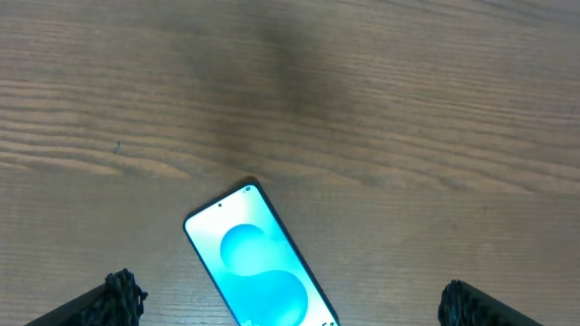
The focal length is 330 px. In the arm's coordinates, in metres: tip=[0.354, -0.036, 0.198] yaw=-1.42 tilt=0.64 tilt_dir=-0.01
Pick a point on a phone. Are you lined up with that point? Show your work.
Phone: pixel (264, 276)
Going straight down, the gripper lands at: (260, 260)
Offset right in the image ~ 0.004 m
Offset up in the image ~ -0.014 m
Image right, in the arm's axes = (cos(yaw), sin(yaw)) = (cos(-1.42), sin(-1.42)) = (0.150, -0.989)
Image up, in the arm's axes = (-sin(yaw), cos(yaw)) = (0.989, 0.150)
Move = offset right * image right + offset up * image up = 0.004 * (0.150, -0.989) + (-0.014) * (0.989, 0.150) = (-0.013, -0.006) m
New position = tip + move = (0.354, -0.036) + (-0.013, -0.006) = (0.341, -0.042) m
Length of the move = sqrt((-0.013)**2 + (-0.006)**2) = 0.014 m
Lined up (within 0.02 m)? 0.014 < 0.02, so yes
